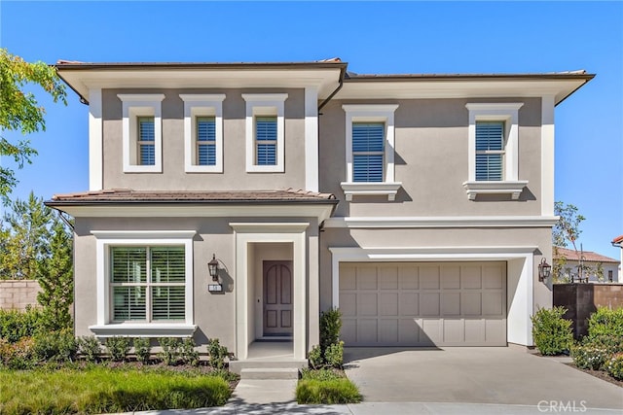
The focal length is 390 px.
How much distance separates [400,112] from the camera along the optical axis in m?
10.4

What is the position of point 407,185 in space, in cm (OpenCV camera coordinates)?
(253, -59, 1034)

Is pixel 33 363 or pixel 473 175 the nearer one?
pixel 33 363

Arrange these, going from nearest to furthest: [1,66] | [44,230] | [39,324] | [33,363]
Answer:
1. [1,66]
2. [33,363]
3. [39,324]
4. [44,230]

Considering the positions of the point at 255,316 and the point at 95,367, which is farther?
the point at 255,316

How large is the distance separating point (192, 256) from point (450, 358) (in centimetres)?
660

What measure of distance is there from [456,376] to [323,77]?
284 inches

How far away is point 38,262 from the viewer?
9875mm

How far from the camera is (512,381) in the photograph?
25.3 feet

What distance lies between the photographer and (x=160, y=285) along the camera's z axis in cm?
879

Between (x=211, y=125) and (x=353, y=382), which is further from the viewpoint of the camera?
(x=211, y=125)

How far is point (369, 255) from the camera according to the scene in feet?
33.4

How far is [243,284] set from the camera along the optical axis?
8445 millimetres

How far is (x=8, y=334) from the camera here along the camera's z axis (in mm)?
10266

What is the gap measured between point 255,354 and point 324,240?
3.25 metres

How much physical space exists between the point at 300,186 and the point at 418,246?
3495 millimetres

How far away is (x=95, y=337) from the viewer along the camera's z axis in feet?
27.7

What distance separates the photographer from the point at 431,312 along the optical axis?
10.8 m

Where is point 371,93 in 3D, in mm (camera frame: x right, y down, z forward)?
(1574, -2995, 10297)

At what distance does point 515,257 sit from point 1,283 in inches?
549

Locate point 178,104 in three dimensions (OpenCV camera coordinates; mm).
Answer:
(-3272, -2541, 9641)

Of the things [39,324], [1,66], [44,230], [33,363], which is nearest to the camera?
[1,66]

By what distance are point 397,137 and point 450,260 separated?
3587mm
